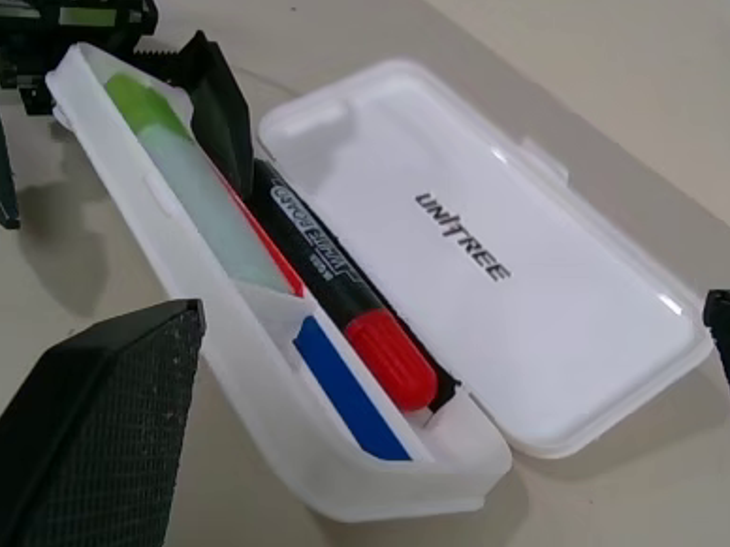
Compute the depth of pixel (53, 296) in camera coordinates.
25.1 cm.
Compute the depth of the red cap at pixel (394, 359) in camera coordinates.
22.9 cm.
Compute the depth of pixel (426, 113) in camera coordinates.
33.2 cm.
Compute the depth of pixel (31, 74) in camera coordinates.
26.9 cm.
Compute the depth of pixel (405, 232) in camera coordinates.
29.7 cm.
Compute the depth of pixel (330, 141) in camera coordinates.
32.7 cm.
